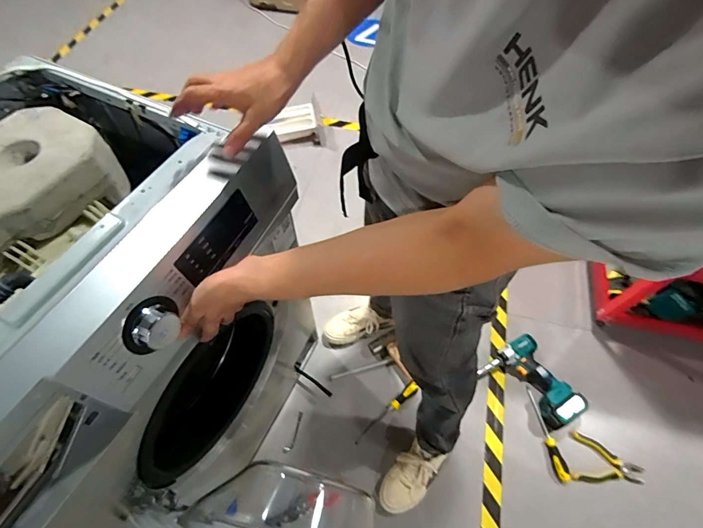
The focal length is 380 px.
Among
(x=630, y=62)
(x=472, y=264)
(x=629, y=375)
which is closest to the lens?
(x=630, y=62)

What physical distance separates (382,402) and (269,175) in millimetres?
824

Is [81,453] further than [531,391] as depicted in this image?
No

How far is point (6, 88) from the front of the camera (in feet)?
2.15

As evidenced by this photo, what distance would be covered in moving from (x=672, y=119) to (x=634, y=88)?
2.4 cm

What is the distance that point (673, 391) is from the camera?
3.870 feet

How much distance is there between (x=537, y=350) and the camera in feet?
3.93

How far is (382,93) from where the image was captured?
0.39 m

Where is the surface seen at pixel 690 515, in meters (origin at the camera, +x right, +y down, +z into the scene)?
(0.892, 0.661, 1.016)

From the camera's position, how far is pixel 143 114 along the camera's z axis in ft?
2.05

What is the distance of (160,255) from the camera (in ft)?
1.39

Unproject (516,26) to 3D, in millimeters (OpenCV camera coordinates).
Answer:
(86, -124, 196)

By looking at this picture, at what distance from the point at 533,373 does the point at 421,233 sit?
1.01 metres

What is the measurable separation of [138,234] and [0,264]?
0.25 meters

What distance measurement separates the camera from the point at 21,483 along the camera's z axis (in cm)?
43.0

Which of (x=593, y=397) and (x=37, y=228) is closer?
(x=37, y=228)

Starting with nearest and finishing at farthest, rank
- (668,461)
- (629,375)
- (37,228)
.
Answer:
1. (37,228)
2. (668,461)
3. (629,375)

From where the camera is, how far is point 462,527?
995 mm

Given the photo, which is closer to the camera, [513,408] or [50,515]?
[50,515]

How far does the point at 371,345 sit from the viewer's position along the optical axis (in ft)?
3.98

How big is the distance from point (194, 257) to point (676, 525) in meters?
1.35

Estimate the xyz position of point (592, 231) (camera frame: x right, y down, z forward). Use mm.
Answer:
(126, -17, 199)

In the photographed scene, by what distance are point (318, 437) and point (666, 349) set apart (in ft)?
3.85
